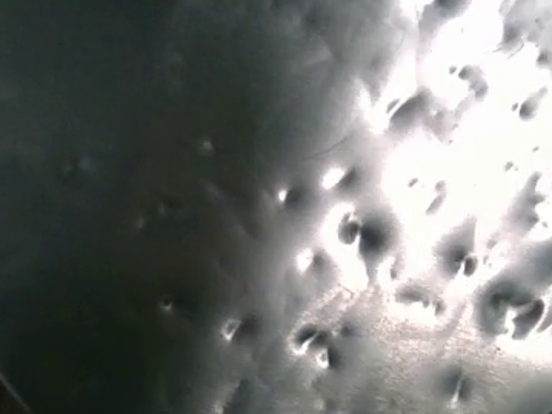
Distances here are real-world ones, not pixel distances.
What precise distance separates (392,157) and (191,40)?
26 mm

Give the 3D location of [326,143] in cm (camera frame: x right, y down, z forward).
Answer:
(0.6, -0.7, 6.9)

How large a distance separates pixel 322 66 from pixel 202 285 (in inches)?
1.11

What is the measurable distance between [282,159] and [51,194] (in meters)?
0.03

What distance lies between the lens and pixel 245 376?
70mm

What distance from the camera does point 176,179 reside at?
0.07 metres

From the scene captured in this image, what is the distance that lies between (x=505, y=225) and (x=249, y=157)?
0.03 m

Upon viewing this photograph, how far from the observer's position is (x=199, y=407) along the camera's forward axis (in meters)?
0.07

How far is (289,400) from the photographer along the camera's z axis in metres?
0.07

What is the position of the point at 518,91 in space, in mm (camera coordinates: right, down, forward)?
(28, -13, 69)

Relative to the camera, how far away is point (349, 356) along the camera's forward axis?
70mm

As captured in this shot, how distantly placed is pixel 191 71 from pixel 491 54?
34 millimetres

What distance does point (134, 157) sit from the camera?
0.225 ft

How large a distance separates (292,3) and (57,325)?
46mm

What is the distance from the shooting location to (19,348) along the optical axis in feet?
0.23

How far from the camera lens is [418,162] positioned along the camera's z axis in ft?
0.23

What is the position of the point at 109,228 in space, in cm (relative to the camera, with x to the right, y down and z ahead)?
(-1.9, 0.2, 6.9)

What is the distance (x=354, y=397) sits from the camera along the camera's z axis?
7.0cm
